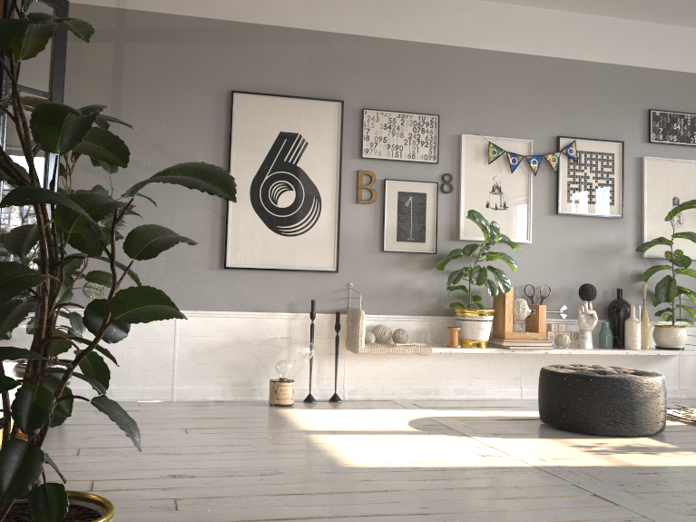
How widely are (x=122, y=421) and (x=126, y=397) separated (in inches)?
146

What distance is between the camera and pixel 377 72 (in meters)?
5.82

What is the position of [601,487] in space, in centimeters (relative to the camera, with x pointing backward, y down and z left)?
(-340, 94, -105)

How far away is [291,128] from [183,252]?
1.15 metres

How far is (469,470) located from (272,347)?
1.85m

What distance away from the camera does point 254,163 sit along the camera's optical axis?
5538 millimetres

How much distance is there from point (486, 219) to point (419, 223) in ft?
1.76

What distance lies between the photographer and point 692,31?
259 inches

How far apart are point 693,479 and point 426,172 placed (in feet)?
9.70

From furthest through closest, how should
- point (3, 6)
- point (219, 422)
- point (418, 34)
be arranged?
point (418, 34), point (219, 422), point (3, 6)

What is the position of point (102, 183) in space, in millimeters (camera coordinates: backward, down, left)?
(-5280, -512, 1634)

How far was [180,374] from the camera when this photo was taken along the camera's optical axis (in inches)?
213

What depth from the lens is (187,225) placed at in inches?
214

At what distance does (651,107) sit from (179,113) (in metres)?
3.74

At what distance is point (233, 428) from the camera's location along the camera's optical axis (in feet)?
14.6

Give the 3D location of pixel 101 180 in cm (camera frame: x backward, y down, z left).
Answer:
(-528, -54, 164)

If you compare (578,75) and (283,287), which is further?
(578,75)

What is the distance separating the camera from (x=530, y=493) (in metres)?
3.27

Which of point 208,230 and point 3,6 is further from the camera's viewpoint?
point 208,230

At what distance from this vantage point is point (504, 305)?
580 cm

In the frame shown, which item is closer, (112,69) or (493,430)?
(493,430)

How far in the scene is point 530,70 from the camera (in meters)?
6.16

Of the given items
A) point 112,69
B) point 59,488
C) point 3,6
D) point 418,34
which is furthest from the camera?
point 418,34
